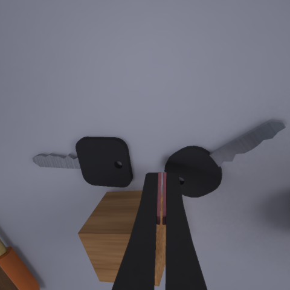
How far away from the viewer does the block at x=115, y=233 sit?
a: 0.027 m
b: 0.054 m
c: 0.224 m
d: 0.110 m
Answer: d: 0.110 m
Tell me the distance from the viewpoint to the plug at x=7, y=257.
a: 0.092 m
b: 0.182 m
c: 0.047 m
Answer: b: 0.182 m
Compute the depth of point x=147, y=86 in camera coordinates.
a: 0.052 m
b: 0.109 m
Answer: b: 0.109 m
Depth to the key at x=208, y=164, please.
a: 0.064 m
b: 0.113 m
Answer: b: 0.113 m
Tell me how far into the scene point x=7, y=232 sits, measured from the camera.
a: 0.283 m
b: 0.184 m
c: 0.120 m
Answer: b: 0.184 m
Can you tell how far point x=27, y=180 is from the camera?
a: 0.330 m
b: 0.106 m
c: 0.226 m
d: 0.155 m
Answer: d: 0.155 m
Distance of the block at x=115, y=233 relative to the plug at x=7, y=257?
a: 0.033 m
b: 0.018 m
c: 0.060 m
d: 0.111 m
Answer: d: 0.111 m
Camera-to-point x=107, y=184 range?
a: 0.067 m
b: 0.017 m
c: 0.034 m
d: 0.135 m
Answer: d: 0.135 m
